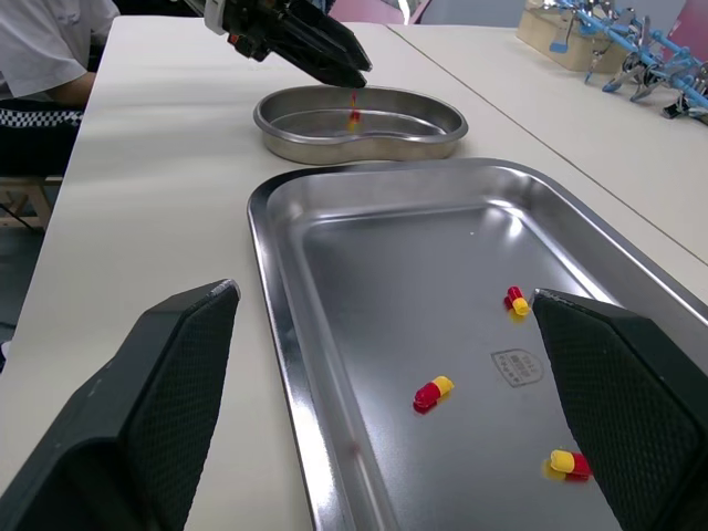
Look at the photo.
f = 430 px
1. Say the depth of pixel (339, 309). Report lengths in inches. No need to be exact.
around 9 inches
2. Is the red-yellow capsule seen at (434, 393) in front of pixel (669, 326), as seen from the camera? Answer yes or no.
yes
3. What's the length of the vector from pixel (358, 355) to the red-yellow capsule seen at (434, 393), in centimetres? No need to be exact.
around 4 centimetres
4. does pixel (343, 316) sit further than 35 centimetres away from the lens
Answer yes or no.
no
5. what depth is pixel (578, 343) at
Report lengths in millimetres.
around 84 millimetres
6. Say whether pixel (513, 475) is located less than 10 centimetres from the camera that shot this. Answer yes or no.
no
